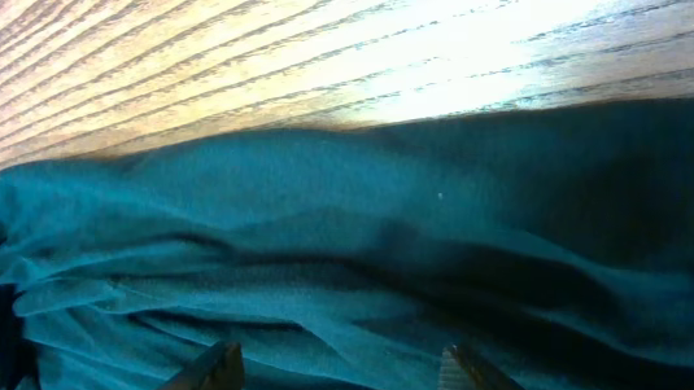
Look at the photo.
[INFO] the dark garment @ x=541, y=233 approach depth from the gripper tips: 0.037 metres
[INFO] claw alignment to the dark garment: 0.058 metres to the right; 0.014 metres up
